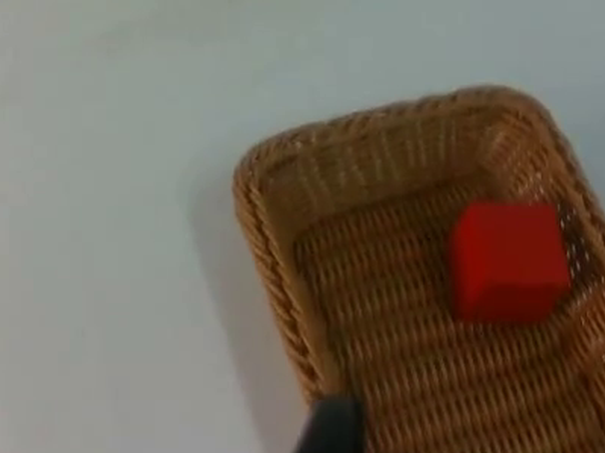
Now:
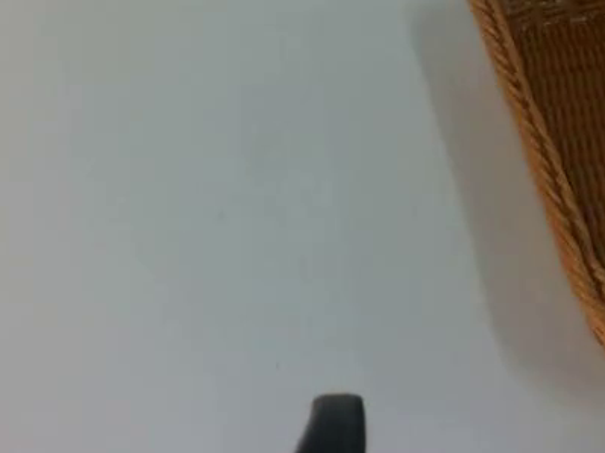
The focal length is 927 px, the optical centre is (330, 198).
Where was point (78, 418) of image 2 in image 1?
out of view
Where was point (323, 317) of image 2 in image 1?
out of view
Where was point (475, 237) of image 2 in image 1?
out of view
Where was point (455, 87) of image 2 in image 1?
[243, 307]
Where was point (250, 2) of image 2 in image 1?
out of view
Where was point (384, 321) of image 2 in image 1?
out of view
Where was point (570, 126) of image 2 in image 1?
[368, 359]
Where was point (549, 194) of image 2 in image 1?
out of view
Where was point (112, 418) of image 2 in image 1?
out of view
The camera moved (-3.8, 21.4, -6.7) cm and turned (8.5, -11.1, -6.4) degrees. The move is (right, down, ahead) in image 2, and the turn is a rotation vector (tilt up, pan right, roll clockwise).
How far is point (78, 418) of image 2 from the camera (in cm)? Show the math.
In image 1: out of view, so can't triangulate
Estimated depth ≈ 44.9 cm
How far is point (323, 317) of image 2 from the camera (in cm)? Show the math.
In image 1: out of view, so can't triangulate
Estimated depth ≈ 48.1 cm
